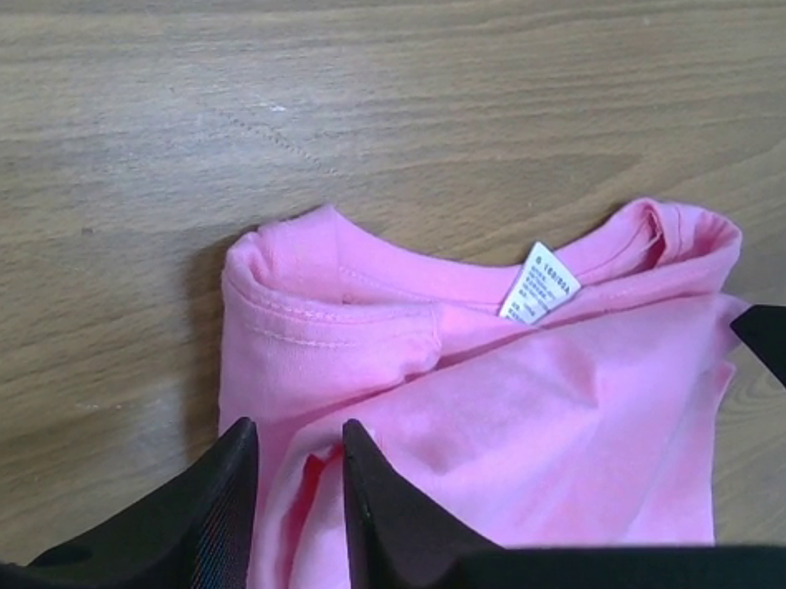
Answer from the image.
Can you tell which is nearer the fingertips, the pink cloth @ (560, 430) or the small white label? The pink cloth
